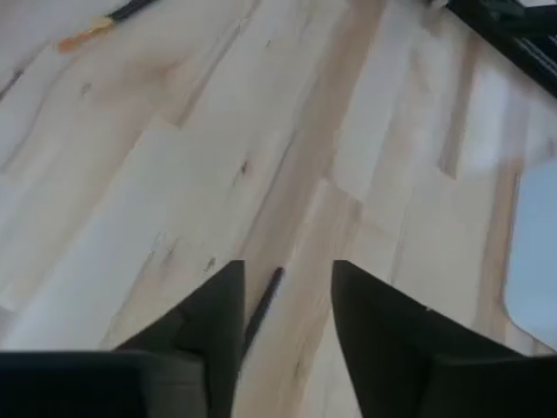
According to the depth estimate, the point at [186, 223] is 9.7 inches from the camera.
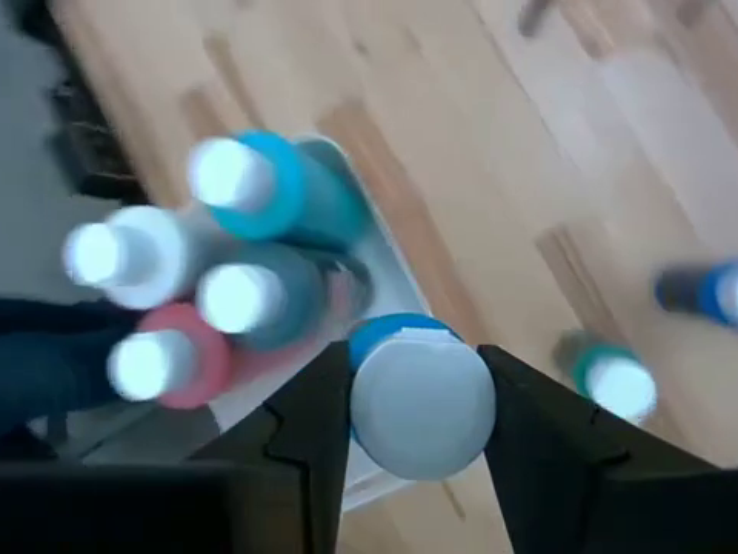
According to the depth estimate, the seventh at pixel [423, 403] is 3.5 inches from the camera.
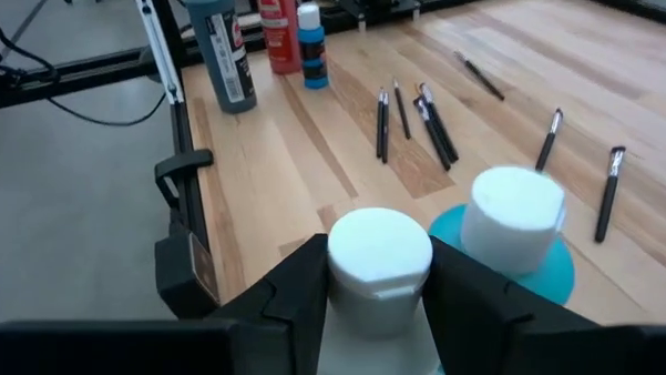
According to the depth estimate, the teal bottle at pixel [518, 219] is 3.8 inches from the camera.
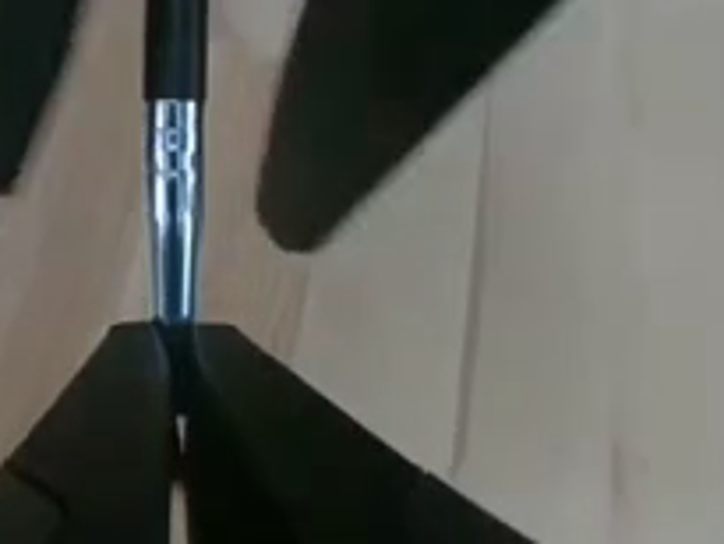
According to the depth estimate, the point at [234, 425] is 3.3 inches from the camera.
